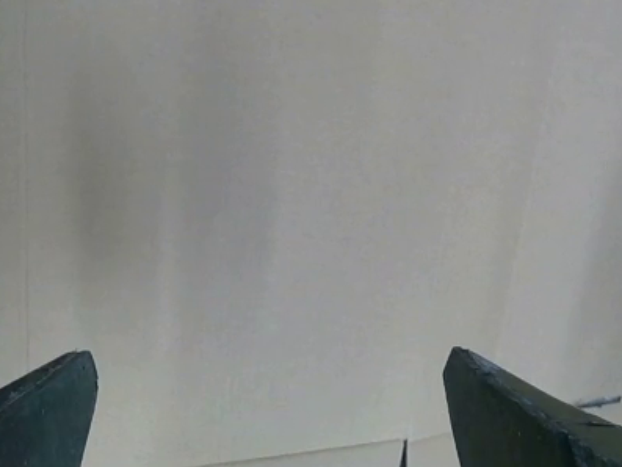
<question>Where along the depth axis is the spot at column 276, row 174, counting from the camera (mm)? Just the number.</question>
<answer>253</answer>
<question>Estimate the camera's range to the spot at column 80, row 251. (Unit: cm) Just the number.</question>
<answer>22.0</answer>
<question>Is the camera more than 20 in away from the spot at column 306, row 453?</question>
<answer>Nope.</answer>
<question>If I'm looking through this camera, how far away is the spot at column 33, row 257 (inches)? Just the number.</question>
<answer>8.4</answer>
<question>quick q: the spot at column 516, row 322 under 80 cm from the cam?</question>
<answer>Yep.</answer>
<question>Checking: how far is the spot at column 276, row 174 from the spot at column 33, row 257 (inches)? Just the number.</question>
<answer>3.9</answer>
